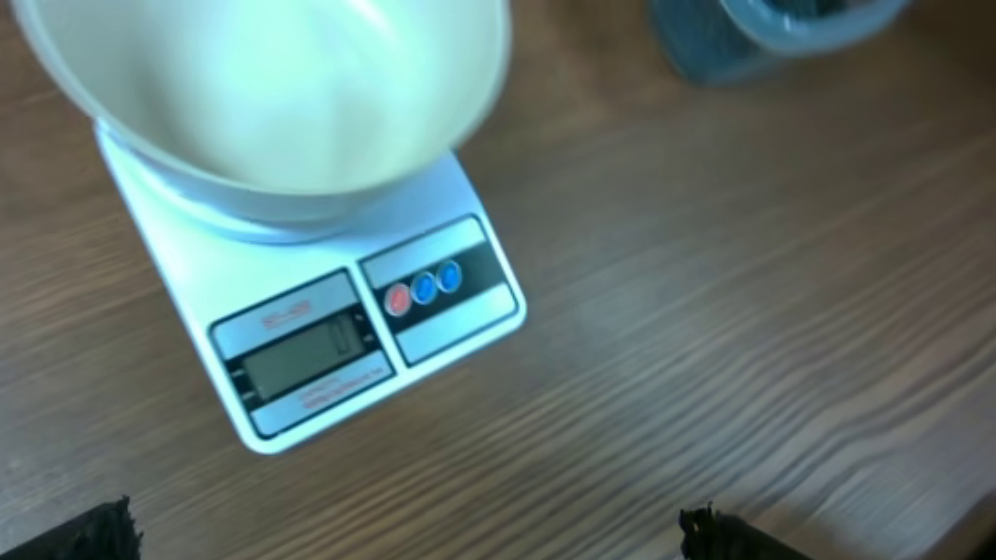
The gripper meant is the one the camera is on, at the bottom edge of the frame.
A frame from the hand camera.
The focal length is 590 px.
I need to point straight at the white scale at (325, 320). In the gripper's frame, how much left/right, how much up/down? It's 1.8 in to the left and 1.6 in down in the gripper's frame.
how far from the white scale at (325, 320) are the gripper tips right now Looks like 7.1 in.
